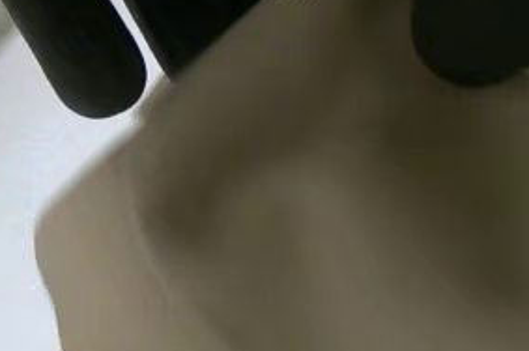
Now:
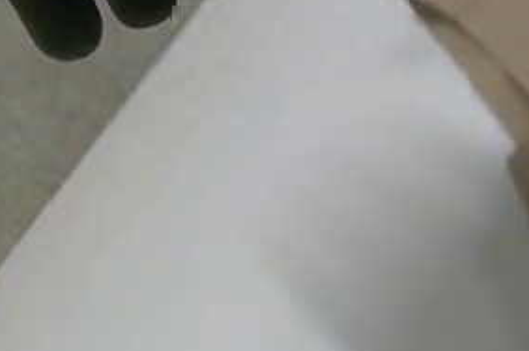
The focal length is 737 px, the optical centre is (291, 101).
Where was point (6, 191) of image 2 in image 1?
out of view
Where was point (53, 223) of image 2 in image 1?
out of view
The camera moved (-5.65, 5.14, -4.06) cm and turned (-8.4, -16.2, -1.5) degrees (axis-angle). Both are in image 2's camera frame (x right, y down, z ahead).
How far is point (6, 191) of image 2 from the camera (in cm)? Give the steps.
Match in image 1: out of view, so can't triangulate
Depth ≈ 61.6 cm
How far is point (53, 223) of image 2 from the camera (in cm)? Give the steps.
Match in image 1: out of view, so can't triangulate
Depth ≈ 59.2 cm
